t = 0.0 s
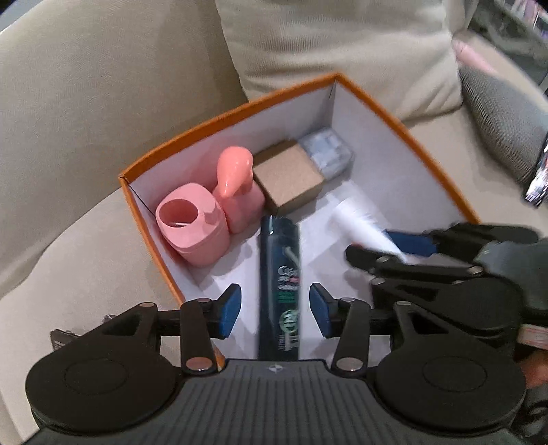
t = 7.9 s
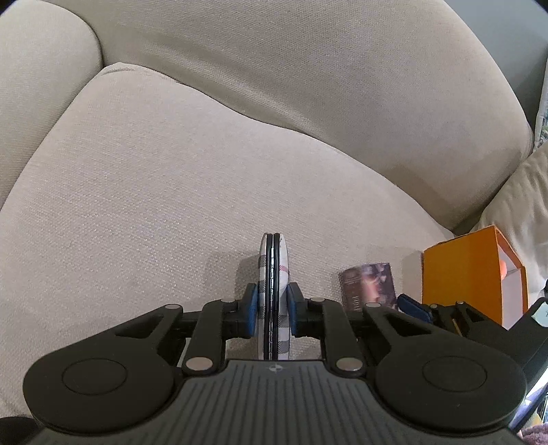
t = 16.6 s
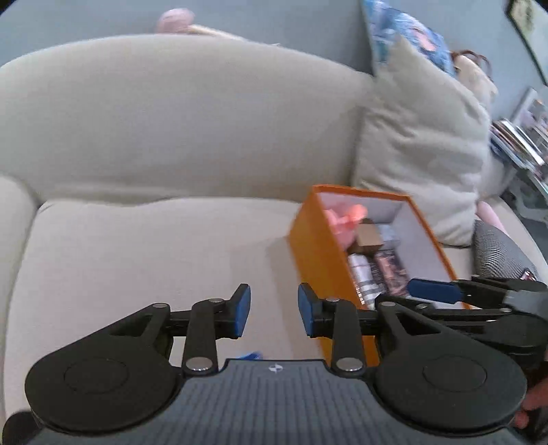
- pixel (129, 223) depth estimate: 37 centimetres
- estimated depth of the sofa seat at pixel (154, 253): 35 centimetres
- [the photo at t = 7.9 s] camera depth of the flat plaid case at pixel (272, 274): 13 centimetres
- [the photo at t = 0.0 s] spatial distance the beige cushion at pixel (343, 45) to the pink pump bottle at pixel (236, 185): 21 centimetres
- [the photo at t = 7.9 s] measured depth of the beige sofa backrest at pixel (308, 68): 27 centimetres
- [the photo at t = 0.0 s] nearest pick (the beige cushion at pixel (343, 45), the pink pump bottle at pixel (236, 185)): the pink pump bottle
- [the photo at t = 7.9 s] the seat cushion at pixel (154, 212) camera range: 18 centimetres
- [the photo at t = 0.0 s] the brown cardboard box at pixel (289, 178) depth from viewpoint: 23 centimetres
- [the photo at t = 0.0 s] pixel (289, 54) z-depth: 23 centimetres
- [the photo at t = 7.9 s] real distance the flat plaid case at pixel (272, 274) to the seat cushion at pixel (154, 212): 11 centimetres
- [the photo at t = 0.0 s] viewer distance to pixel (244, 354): 21 centimetres
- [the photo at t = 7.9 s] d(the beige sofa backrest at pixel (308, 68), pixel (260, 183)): 16 centimetres
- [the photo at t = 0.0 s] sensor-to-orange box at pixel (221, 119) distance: 18 centimetres
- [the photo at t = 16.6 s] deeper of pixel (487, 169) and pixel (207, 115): pixel (487, 169)
